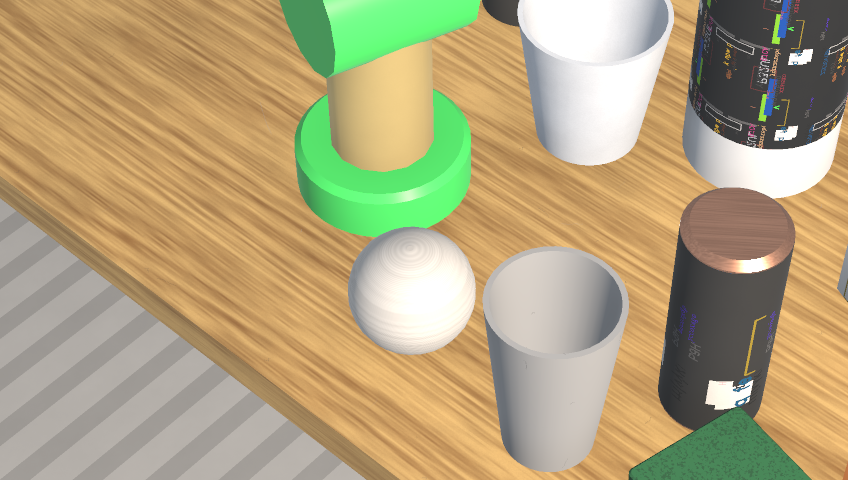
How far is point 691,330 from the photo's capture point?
849 mm

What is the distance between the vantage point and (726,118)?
3.208 feet

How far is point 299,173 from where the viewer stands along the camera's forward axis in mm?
1001

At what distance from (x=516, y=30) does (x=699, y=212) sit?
315 mm

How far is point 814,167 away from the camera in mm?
1004

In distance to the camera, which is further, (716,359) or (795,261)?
(795,261)

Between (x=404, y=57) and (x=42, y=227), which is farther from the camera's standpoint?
(x=42, y=227)

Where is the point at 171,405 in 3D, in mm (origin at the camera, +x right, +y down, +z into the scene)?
(-261, 171, 1843)

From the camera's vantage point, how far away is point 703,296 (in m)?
0.826

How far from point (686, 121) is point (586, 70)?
0.306 feet

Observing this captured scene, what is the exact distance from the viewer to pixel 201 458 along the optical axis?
5.900 feet

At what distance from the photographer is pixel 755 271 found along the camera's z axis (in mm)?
806

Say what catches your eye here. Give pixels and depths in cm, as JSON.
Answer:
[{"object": "ball", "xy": [411, 290], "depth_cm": 89.5}]

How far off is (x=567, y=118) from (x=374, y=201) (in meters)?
0.120

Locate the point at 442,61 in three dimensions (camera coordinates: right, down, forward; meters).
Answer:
(0.011, -0.109, 1.092)

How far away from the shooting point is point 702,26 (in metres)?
0.961

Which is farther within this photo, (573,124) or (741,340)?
(573,124)

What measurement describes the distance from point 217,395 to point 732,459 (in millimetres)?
1064
